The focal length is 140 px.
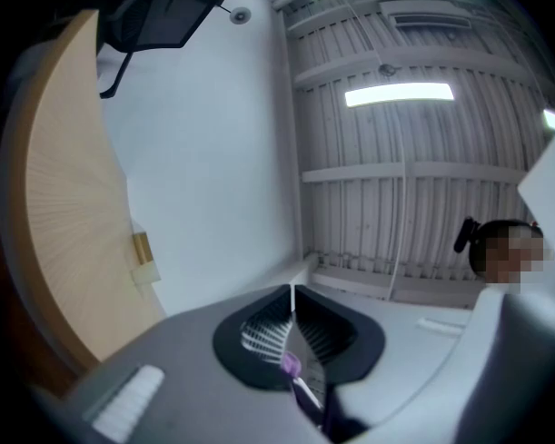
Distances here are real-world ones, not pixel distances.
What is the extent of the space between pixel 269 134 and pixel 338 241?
5.585 ft

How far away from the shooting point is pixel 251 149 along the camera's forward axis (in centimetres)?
124.8

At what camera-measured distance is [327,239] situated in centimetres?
200.0

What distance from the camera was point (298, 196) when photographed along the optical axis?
1757mm

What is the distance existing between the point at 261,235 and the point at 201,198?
0.71 metres

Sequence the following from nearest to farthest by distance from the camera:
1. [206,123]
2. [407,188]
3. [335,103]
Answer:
1. [206,123]
2. [407,188]
3. [335,103]

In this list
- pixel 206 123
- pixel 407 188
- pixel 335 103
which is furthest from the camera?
pixel 335 103

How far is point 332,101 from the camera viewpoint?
145.3 centimetres

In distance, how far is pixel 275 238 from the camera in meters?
1.62

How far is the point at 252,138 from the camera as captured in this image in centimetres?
124.5

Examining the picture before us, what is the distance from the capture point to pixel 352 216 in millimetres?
1689

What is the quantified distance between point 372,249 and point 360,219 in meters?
0.46

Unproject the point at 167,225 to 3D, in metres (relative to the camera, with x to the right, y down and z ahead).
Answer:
(-0.740, 0.028, 0.798)

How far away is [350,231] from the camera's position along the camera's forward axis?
175.3 cm

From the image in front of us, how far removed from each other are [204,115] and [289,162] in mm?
1129

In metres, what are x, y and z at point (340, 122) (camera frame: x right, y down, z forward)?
(0.829, -1.363, 1.482)

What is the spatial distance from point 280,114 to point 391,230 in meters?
2.07

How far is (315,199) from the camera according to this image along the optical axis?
1979 millimetres

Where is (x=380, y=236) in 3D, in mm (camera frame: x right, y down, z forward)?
(1332, 200, 1504)

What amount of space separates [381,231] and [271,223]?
140.6 centimetres

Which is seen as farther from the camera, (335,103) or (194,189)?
(335,103)

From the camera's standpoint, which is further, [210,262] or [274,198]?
[274,198]

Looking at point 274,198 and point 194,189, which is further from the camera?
point 274,198
